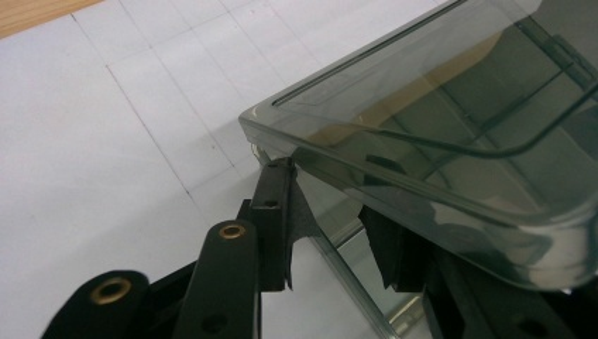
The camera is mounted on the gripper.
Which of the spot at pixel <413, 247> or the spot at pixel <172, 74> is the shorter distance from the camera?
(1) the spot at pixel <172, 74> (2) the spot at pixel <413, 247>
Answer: 2
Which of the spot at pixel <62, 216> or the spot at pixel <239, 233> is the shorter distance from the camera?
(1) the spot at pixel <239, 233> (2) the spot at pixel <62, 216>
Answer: 1
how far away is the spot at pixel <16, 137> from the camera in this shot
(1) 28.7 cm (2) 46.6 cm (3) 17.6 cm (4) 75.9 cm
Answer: 3
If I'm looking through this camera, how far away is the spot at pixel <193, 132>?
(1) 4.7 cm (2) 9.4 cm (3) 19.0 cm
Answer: 3
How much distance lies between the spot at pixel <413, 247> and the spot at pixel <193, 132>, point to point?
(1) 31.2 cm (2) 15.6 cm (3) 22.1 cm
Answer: 2
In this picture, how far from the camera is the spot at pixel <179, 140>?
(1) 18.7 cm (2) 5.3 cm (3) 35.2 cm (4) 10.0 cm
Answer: 1
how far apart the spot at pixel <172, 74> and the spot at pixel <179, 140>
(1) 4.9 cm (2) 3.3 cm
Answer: 1
